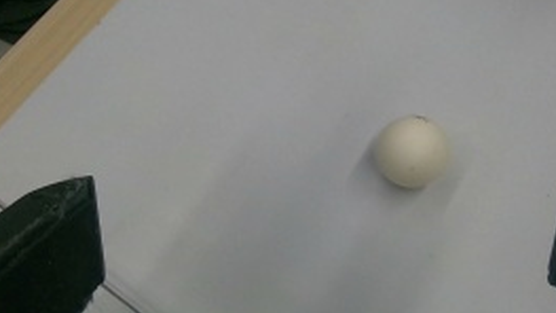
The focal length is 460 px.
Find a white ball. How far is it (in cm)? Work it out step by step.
Location: (411, 153)
Edge pixels: (375, 152), (447, 152)
Apparent size = 447 - 375 = 72 px
Actual size ≈ 3.8 cm
Depth = focal length * actual size / apparent size = 460 * 3.8 / 72 = 24.3 cm
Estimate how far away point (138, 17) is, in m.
0.395
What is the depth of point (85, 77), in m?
0.373
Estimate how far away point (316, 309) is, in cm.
25.2
